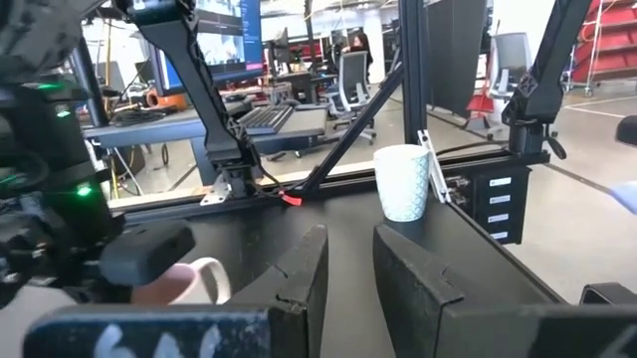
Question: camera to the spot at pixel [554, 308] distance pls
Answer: roughly 36 mm

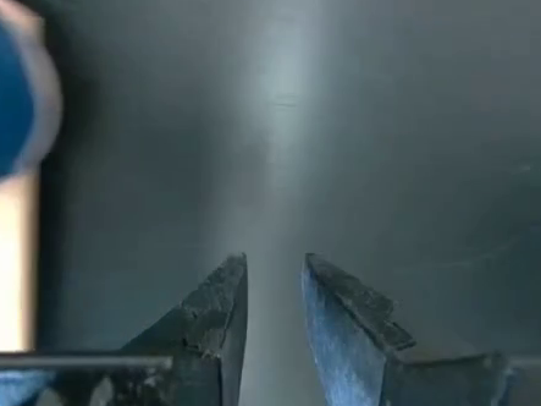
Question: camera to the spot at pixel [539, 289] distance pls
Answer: roughly 358 mm

